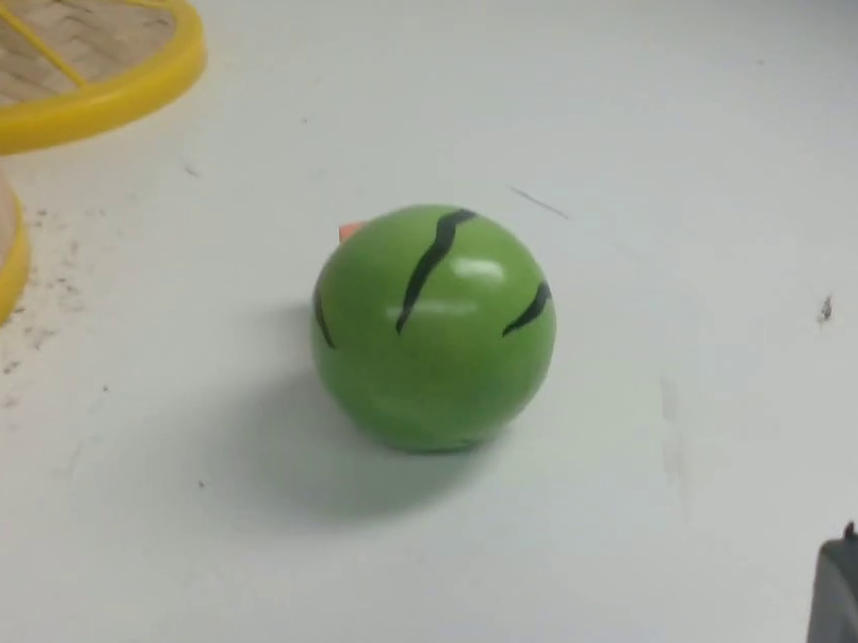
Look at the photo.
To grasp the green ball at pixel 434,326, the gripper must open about 7.2 centimetres.
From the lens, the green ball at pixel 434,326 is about 25.5 centimetres away.
